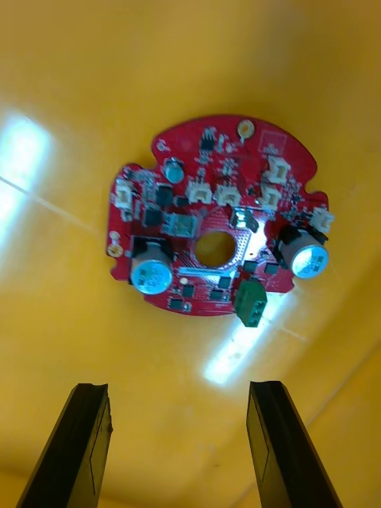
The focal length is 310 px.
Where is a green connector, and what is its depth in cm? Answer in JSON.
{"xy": [250, 302], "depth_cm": 13.6}
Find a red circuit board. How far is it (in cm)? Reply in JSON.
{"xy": [212, 151], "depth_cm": 11.5}
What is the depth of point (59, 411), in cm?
16.2
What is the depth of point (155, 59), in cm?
11.4
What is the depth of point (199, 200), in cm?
12.1
